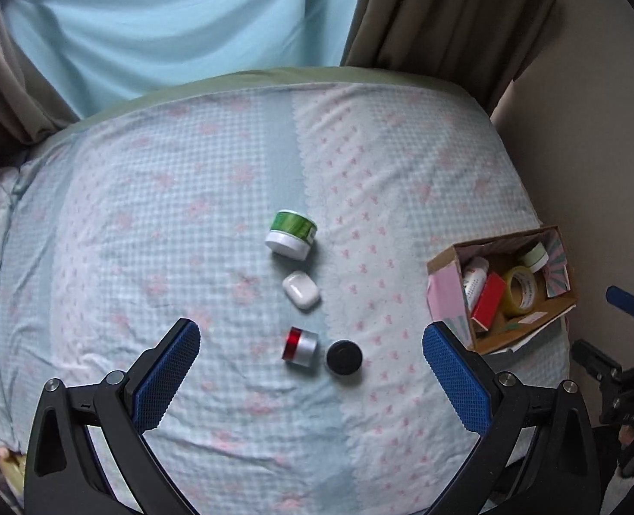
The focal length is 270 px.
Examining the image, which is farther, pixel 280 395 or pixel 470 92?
pixel 470 92

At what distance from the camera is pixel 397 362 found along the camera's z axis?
397 mm

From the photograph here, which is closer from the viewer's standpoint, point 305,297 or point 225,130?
point 305,297

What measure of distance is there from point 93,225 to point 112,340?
25.3cm

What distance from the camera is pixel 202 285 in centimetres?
40.9

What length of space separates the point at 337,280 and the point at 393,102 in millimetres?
468

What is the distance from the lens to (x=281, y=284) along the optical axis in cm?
42.3

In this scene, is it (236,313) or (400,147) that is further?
(400,147)

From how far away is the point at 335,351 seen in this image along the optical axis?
35.8 centimetres

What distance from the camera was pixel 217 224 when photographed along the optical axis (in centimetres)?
44.2

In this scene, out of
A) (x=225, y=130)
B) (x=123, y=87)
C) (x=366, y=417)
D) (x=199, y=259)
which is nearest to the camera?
(x=366, y=417)

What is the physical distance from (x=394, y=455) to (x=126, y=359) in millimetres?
487

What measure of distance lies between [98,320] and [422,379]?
23.34 inches

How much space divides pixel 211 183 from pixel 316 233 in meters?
0.224

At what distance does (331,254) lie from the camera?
1.461ft

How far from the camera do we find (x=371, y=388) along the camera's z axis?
38.1 centimetres

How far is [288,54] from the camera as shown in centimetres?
72.9

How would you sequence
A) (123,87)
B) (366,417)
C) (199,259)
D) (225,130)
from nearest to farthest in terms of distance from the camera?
(366,417) < (199,259) < (225,130) < (123,87)

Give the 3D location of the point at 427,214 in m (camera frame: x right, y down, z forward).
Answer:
(0.212, -0.081, 0.476)

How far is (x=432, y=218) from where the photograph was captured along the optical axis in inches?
18.67

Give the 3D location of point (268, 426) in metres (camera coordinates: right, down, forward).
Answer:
(-0.074, 0.264, 0.348)

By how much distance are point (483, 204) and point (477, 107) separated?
1.215ft

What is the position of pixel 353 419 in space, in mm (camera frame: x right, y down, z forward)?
(58, 256, 361)
